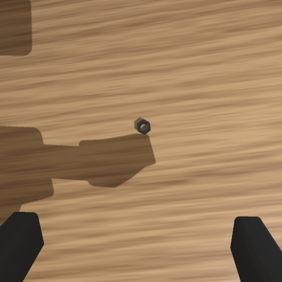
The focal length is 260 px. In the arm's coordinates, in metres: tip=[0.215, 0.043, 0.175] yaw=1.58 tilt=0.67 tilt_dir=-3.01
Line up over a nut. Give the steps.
Nut: pixel (141, 124)
Spot straight below the gripper: (159, 221)
Gap right in the picture ≈ -0.015 m
Gap up in the picture ≈ 0.073 m
Picture right, in the arm's axes = (cos(yaw), sin(yaw)) = (cos(1.58), sin(1.58)) = (-0.009, 1.000)
Picture up, in the arm's axes = (-sin(yaw), cos(yaw)) = (-1.000, -0.009)
Move = gap right × picture right + gap up × picture up = -0.015 × (-0.009, 1.000) + 0.073 × (-1.000, -0.009) = (-0.073, -0.016) m
Goal = tip + move = (0.215, 0.043) + (-0.073, -0.016) = (0.142, 0.027) m
Length of the move = √((-0.073)² + (-0.016)²) = 0.075 m
Already lined up (within 0.02 m)? 0.075 ≥ 0.02, so no
